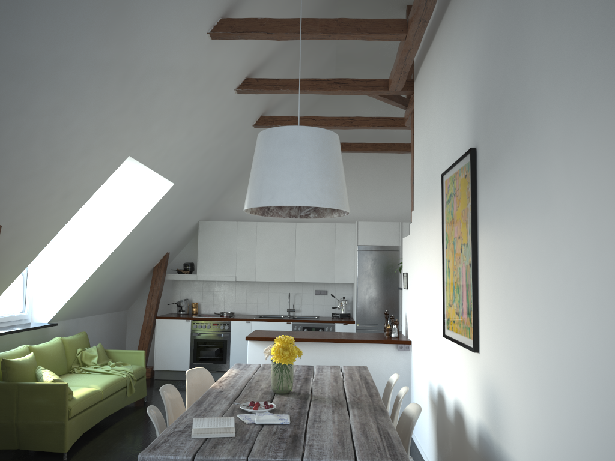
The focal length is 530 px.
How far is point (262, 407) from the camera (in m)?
2.981
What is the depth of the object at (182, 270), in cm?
839.4
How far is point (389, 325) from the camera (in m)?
5.716
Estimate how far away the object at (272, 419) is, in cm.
278.7
